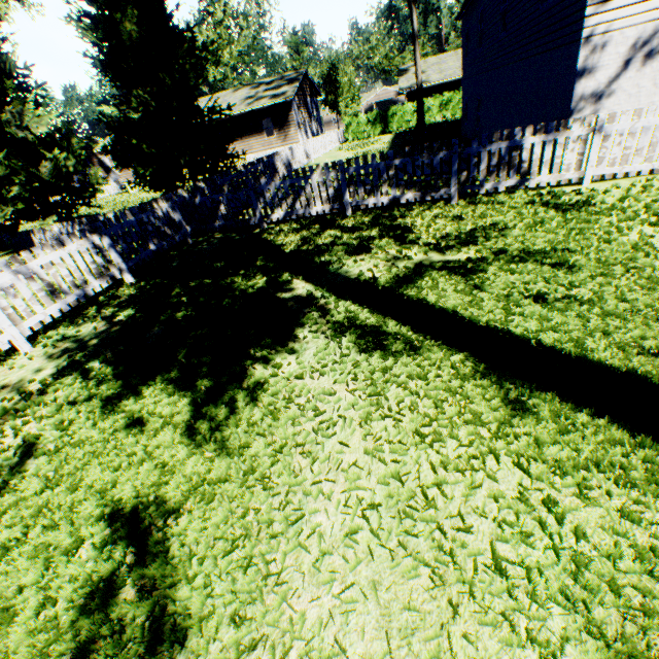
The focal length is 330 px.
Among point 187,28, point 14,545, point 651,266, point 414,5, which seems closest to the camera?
point 14,545

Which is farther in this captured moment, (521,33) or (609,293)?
(521,33)

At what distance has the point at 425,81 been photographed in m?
30.9

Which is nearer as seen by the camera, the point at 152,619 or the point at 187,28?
the point at 152,619

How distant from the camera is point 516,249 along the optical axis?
5.05 meters

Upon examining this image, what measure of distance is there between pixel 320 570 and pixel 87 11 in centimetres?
1570

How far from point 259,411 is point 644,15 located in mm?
10354

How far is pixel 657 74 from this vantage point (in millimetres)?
6926

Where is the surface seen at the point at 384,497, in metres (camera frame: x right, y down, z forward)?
(0.39, 1.19, 2.32)

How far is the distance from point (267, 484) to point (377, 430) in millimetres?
993

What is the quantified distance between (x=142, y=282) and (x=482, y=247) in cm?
710

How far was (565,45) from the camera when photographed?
754 centimetres

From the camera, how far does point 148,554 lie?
227 cm

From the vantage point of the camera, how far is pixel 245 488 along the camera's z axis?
258 cm

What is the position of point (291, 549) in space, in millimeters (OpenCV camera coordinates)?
(-246, 1441, 2160)

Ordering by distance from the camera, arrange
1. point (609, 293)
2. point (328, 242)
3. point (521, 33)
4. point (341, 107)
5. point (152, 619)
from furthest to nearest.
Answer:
point (341, 107)
point (521, 33)
point (328, 242)
point (609, 293)
point (152, 619)

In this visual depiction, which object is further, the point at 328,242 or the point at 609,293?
the point at 328,242

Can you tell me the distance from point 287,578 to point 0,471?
11.1 ft

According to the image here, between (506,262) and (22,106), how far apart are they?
17677 millimetres

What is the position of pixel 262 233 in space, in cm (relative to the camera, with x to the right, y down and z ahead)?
(-191, -272, 932)

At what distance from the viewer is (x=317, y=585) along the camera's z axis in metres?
1.98

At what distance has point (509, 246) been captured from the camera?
5.23 m

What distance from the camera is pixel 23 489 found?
3061 mm
